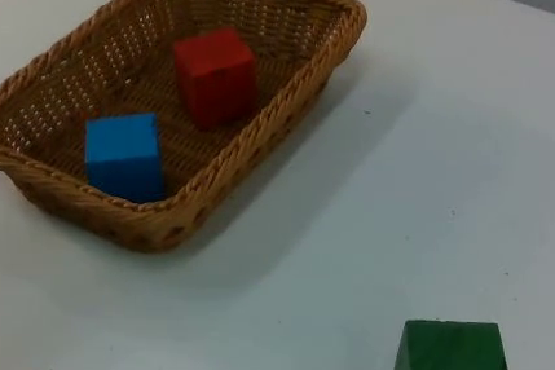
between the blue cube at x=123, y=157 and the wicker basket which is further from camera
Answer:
The wicker basket
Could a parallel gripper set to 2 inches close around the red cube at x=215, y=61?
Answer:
No
